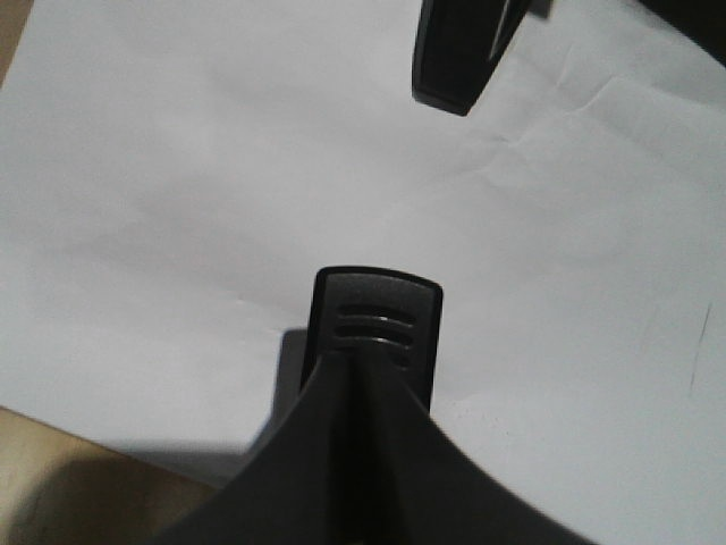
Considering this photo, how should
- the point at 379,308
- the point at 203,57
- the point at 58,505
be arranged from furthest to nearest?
the point at 203,57
the point at 58,505
the point at 379,308

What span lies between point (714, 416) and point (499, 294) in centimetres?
9.0

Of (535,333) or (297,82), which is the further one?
(297,82)

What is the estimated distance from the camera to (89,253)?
0.213 meters

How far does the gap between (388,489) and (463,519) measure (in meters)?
0.011

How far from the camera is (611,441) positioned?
0.203 m

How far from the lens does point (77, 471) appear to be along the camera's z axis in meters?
0.185

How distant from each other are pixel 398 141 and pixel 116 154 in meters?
0.117

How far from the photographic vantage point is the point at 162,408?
0.646ft

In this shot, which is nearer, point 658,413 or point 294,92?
point 658,413

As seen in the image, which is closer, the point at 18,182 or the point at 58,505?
the point at 58,505

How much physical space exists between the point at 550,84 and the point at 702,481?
0.585 feet

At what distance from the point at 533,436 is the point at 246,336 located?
11.0cm

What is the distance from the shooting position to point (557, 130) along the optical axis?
0.848 ft

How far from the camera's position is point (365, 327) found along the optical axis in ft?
0.464

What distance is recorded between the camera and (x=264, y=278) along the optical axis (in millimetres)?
217

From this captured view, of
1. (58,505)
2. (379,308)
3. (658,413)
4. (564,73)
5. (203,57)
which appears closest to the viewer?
(379,308)

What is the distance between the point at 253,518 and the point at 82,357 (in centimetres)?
16.3

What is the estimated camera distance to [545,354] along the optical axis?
214 millimetres

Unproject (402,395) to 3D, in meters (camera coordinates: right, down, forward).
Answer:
(0.009, 0.025, 0.094)

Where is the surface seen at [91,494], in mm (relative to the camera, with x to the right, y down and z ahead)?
(-82, 79, 183)

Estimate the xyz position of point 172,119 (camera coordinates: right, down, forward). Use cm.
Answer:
(-7.0, -5.3, 22.8)

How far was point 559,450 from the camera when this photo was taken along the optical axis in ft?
0.656
